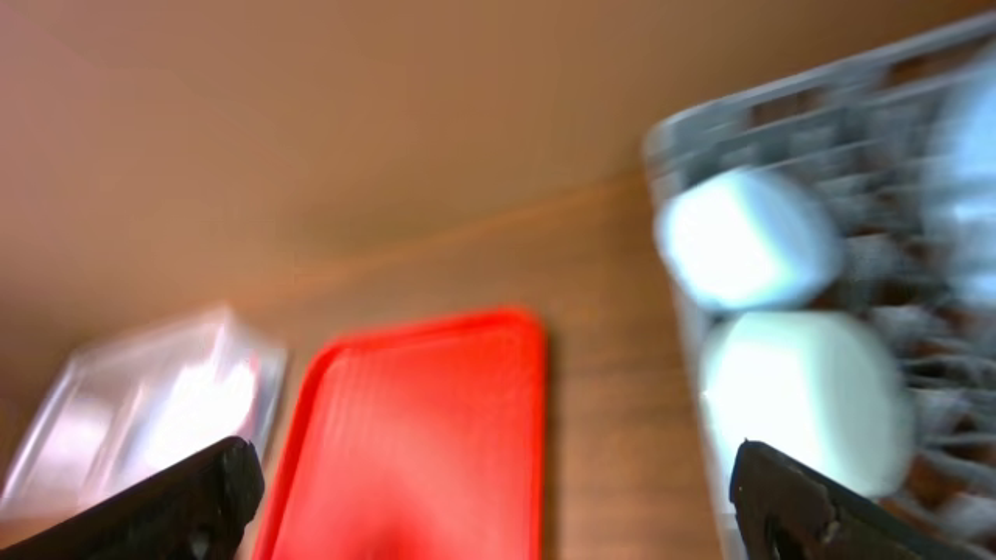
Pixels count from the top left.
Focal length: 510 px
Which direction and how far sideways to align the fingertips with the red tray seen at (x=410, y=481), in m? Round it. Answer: 0.08 m to the left
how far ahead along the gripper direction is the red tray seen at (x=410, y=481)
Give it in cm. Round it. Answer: 28 cm
